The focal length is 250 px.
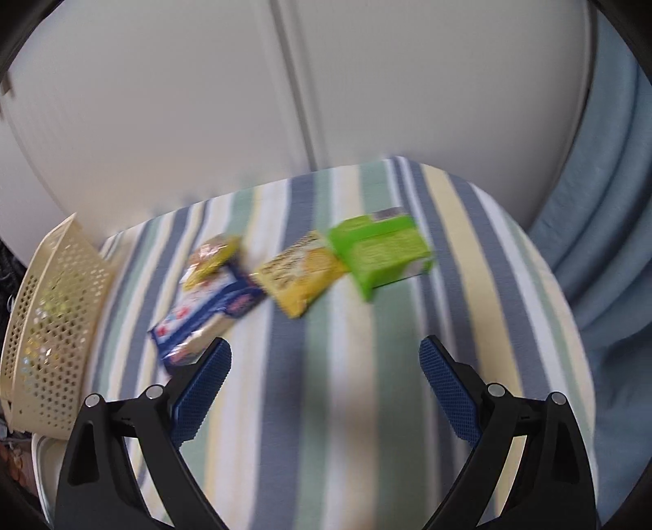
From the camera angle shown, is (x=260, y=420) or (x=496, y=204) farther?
(x=496, y=204)

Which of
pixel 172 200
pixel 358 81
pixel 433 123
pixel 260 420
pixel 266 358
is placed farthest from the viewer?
pixel 172 200

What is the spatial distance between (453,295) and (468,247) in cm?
5.4

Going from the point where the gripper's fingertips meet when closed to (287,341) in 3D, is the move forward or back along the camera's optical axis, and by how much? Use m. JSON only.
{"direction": "forward", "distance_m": 0.052}

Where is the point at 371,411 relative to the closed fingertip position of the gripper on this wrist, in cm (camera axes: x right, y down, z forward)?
(3.0, 5.6, 1.4)

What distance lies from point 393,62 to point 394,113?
63mm

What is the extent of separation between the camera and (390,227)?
0.19 metres

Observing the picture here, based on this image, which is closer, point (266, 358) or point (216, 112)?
point (266, 358)

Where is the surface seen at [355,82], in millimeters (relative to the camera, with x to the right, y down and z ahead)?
(32, -191, 204)

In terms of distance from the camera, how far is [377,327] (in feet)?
0.58

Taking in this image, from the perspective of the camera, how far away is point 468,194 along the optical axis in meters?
0.23

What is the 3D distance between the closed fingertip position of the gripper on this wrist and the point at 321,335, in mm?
52

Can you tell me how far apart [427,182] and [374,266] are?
0.468ft

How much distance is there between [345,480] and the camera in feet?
0.38

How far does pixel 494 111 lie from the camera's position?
211 millimetres

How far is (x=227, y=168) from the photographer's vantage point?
0.914ft

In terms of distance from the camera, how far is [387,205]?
24.1 cm

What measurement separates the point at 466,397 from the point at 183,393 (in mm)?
93

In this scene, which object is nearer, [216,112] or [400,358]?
[400,358]

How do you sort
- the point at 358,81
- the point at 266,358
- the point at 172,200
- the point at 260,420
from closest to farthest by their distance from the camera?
the point at 260,420, the point at 266,358, the point at 358,81, the point at 172,200

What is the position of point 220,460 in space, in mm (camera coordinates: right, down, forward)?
(-76, 141, 132)

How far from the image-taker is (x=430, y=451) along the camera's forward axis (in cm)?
11.8

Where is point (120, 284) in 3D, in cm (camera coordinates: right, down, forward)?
(-26.9, 2.1, 24.9)

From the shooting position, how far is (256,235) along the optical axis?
25.0cm

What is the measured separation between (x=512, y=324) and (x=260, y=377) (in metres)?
0.20

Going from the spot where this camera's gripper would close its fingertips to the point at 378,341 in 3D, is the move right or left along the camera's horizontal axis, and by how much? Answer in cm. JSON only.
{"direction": "right", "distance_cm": 3.7}

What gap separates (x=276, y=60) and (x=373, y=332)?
26.2cm
